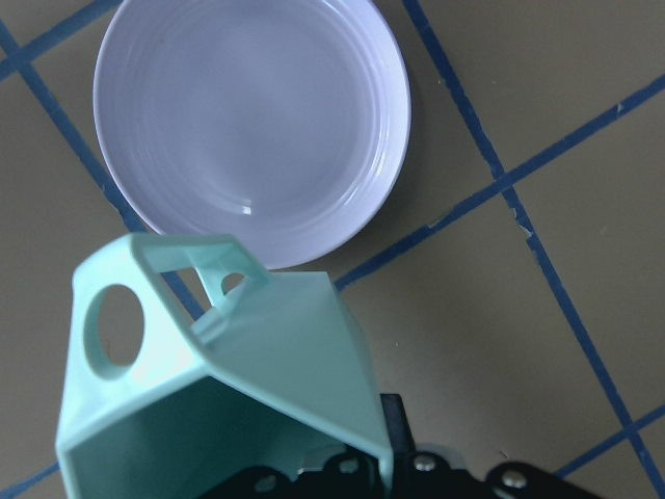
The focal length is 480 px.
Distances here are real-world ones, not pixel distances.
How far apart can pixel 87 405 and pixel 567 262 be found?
34.9cm

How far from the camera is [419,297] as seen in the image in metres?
0.368

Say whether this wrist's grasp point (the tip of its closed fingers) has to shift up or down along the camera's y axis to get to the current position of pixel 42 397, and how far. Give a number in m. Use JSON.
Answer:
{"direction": "down", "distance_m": 0.050}

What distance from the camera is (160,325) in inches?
5.03

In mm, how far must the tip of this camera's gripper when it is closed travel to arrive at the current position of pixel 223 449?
65

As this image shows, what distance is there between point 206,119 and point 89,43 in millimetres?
87

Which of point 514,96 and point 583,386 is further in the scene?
point 583,386

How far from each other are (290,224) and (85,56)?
6.77 inches

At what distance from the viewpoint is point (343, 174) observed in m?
0.340

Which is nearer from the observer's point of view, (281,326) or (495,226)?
(281,326)

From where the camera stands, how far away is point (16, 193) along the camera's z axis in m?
0.326

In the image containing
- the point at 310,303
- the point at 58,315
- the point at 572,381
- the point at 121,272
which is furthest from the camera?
the point at 572,381

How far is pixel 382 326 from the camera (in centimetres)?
37.0

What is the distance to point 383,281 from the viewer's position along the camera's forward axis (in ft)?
1.191

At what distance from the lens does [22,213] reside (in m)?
0.328

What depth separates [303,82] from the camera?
328 millimetres

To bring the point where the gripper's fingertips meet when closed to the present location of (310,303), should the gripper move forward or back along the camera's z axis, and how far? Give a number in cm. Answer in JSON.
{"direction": "forward", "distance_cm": 2.2}

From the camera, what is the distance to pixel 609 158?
0.362m

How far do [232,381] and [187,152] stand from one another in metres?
0.238

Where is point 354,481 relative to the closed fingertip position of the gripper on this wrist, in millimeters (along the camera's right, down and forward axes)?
(-8, -6, -53)

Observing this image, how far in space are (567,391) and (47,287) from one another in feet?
1.339

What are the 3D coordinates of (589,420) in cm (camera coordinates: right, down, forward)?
(21.3, 14.2, 40.3)

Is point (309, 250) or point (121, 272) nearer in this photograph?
point (121, 272)

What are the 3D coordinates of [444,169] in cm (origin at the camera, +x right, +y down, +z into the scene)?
(7.9, -5.9, 35.2)

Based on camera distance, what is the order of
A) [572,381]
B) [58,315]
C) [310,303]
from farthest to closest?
[572,381]
[58,315]
[310,303]

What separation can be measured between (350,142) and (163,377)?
0.811 ft

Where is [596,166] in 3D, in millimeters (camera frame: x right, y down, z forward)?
(197, -64, 362)
